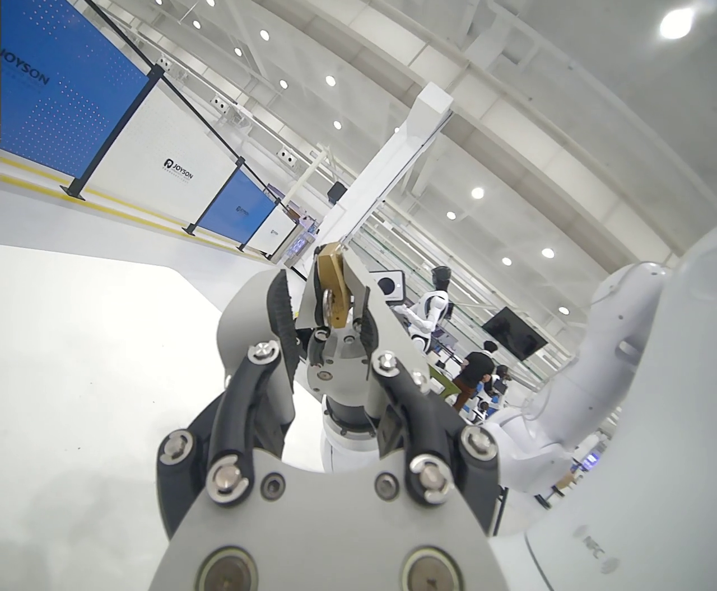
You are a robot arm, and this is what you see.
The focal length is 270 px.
measured depth of pixel (485, 294): 23 feet
camera depth of pixel (423, 238): 23 feet
pixel (377, 245) minus pixel (96, 59) depth: 18 feet
excess range of pixel (411, 206) relative to pixel (93, 500): 23 feet
pixel (96, 59) to pixel (93, 500) straight line: 8 feet
